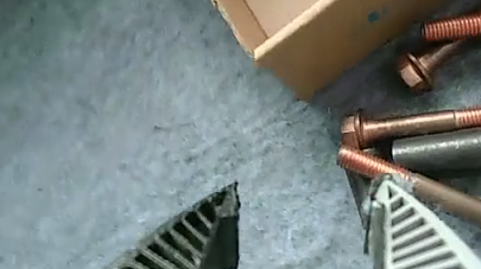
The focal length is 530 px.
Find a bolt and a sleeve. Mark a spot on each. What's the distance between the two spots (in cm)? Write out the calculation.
Bolt: at (447, 200), depth ≈ 19.6 cm
Sleeve: at (440, 152), depth ≈ 20.1 cm
Offset in the image plane ≈ 1.7 cm
Depth offset = 20.1 - 19.6 = 0.5 cm
Distance = sqrt(offset in the image plane^2 + depth offset^2) = sqrt(1.7^2 + 0.5^2) = 1.8 cm
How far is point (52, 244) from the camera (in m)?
0.29
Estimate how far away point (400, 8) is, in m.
0.22
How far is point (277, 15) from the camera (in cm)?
26.7
